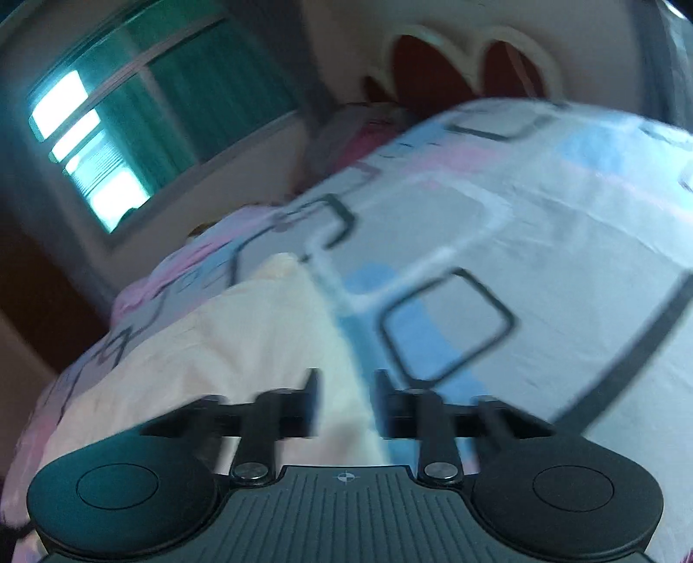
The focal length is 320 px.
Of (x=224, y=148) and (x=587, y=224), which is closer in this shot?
(x=587, y=224)

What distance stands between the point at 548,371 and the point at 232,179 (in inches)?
79.47

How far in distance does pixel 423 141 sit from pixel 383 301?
50.3cm

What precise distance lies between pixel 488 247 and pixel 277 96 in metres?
1.968

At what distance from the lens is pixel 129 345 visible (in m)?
0.545

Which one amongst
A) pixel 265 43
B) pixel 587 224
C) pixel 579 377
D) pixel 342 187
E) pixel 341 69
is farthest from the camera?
pixel 341 69

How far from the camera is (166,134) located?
1.581 m

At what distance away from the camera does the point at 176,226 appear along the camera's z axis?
1802 millimetres

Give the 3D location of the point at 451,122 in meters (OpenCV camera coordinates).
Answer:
(0.251, -0.433, 0.685)

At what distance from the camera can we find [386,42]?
1204 mm

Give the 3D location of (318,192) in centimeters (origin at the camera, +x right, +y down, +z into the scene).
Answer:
(-7.4, -24.6, 72.3)

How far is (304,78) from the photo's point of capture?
1623 mm

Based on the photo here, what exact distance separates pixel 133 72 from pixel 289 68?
103.0cm

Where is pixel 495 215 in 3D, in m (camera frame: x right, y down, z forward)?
(0.176, -0.099, 0.350)

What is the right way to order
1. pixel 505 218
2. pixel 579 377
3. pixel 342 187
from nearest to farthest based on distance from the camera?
pixel 579 377 → pixel 505 218 → pixel 342 187

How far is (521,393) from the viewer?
0.640 ft

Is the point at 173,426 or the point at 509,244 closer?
the point at 173,426

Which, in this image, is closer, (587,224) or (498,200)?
(587,224)

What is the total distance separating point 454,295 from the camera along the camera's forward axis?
296 mm

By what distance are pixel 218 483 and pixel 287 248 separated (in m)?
0.525

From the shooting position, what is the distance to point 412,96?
138.2cm

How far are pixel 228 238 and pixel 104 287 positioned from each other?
4.743 feet

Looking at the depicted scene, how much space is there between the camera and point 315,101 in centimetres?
172.0
